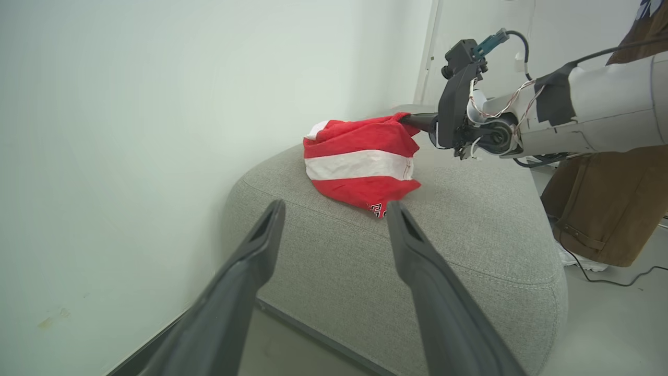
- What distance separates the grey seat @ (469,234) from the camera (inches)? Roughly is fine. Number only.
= 13
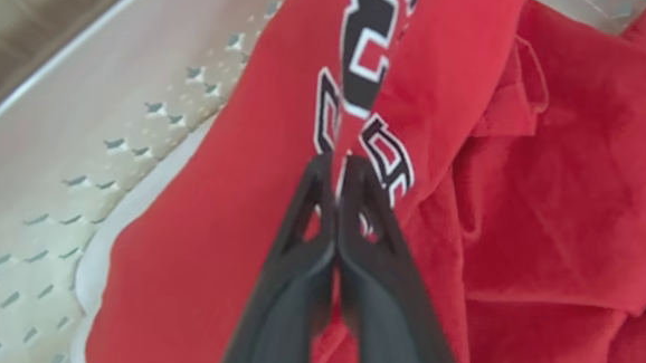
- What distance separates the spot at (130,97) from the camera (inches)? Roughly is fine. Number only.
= 4
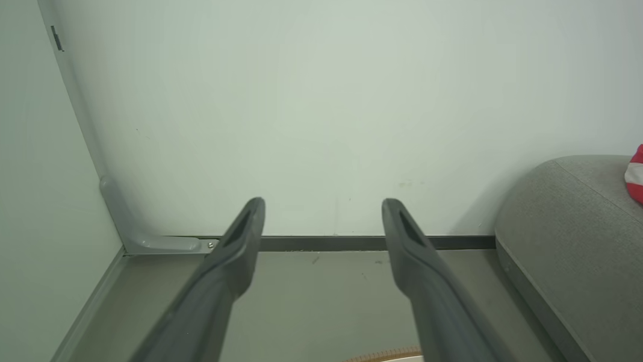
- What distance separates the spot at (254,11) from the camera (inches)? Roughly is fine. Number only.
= 19
